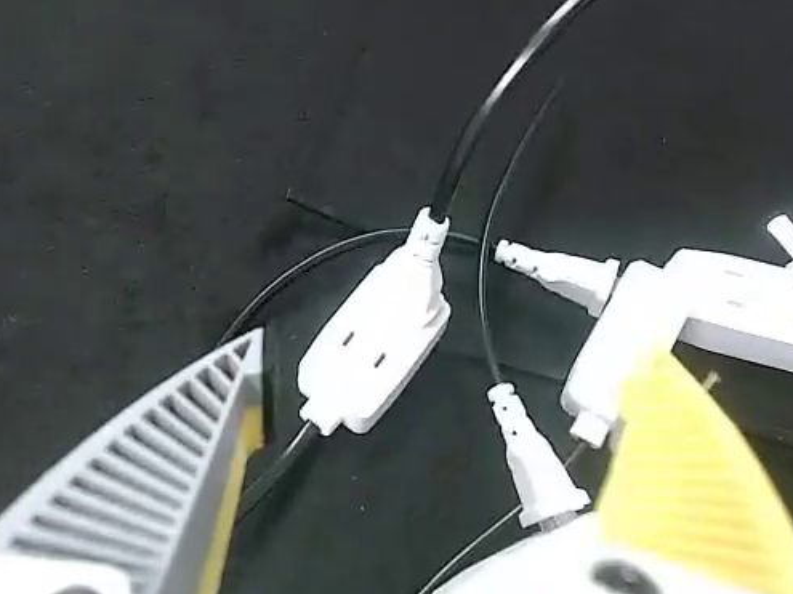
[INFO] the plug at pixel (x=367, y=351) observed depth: 22.7cm
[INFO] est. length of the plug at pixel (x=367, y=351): 6.2cm
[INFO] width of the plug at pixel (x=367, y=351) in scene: 3.0cm
